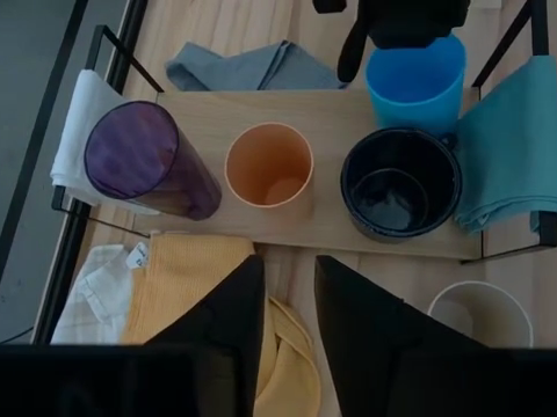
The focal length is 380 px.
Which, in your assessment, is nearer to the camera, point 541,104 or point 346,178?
point 541,104

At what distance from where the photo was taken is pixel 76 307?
486 millimetres

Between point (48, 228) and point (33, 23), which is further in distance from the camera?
point (33, 23)

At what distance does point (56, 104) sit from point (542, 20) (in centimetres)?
184.4

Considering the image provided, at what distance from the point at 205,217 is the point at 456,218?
0.273 meters

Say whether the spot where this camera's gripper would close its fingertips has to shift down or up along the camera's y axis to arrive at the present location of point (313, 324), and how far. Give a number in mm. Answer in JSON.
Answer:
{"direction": "down", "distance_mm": 117}

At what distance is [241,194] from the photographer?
32.8 centimetres

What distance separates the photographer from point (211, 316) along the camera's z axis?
0.068 metres

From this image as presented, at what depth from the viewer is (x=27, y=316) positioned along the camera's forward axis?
1.405 metres

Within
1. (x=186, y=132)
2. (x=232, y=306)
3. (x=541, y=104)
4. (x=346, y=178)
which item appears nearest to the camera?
(x=232, y=306)

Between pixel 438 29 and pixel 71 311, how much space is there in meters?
0.516

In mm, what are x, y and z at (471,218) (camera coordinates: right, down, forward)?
(176, 9, 349)

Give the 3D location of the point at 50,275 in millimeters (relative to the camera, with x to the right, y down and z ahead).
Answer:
(-315, 92, 501)

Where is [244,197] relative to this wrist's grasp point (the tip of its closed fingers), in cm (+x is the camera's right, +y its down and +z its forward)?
(-3.6, -3.0, 22.3)

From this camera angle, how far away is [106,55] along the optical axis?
57.9 centimetres

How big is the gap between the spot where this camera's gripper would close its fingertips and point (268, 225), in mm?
331

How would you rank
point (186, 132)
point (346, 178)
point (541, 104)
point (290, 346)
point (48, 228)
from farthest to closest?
1. point (48, 228)
2. point (186, 132)
3. point (290, 346)
4. point (346, 178)
5. point (541, 104)

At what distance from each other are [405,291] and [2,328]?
161.3 cm

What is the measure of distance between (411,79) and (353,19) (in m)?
0.202

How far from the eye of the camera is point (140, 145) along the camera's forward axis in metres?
0.357

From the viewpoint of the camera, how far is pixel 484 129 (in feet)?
1.133

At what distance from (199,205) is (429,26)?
26.3 cm

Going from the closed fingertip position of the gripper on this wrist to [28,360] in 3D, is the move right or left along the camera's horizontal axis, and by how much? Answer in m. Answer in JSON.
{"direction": "left", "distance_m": 0.028}

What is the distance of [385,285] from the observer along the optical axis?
44.0 centimetres

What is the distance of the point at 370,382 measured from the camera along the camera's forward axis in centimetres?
6.9

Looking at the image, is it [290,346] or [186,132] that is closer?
[290,346]

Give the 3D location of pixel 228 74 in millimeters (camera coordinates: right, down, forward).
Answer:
(-73, -191, 535)
